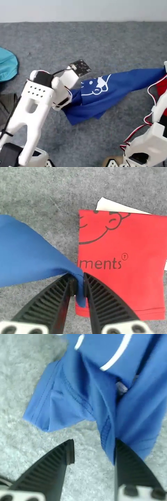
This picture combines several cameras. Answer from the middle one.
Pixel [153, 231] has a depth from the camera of 9.3 inches.
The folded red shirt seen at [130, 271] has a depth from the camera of 9.6 inches.
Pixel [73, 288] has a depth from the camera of 4.9 inches.
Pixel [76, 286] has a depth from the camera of 5.1 inches.
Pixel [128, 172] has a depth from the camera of 10.1 inches.
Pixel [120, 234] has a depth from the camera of 9.4 inches.
